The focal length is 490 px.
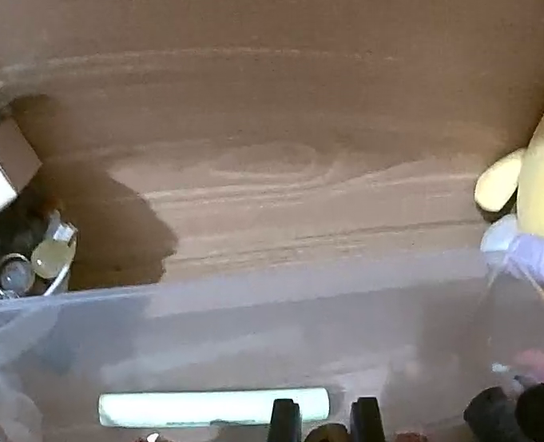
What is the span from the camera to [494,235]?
310 mm

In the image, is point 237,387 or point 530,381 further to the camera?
point 237,387

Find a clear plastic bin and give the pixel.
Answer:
[209,298]

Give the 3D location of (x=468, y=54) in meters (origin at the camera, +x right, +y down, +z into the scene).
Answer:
(0.123, -0.112, 0.288)

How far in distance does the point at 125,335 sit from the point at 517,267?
185mm

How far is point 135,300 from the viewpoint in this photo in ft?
0.600

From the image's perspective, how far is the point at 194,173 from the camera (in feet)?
0.965

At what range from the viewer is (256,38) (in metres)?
0.256

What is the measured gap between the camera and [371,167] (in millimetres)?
324

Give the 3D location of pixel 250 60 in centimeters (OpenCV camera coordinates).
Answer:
(-1.3, -8.9, 26.2)

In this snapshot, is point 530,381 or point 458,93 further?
point 458,93

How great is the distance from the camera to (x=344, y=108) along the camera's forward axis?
0.294 metres

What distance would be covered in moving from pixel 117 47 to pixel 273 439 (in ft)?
0.701

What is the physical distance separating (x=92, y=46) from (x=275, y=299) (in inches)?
6.33

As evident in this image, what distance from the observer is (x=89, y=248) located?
0.298 metres

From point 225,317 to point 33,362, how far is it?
8.9 centimetres

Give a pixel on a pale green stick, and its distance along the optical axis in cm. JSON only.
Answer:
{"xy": [213, 408], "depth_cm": 20.8}

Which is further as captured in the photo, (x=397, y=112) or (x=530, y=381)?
(x=397, y=112)

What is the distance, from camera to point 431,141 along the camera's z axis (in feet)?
1.063
